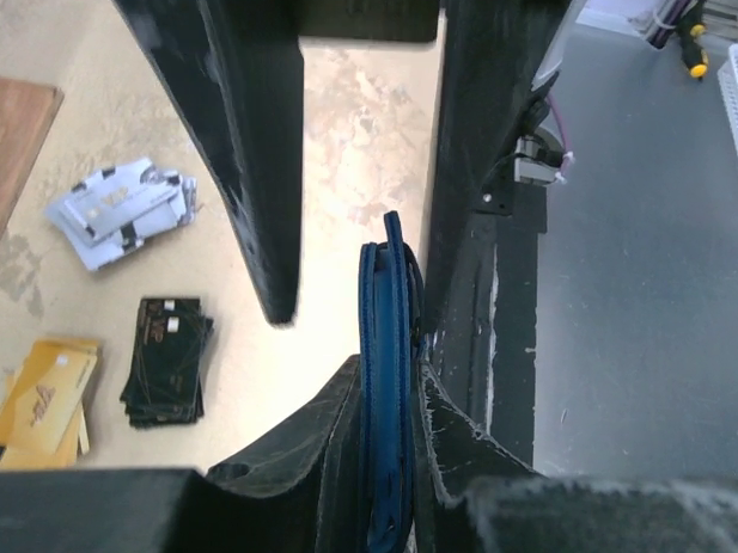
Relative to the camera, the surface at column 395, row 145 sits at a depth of 63 cm.
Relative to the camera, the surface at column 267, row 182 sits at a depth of 11 cm.
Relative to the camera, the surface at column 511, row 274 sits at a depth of 57 cm.
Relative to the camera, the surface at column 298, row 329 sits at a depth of 53 cm.
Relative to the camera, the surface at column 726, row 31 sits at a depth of 76 cm.
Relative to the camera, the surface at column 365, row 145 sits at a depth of 63 cm.
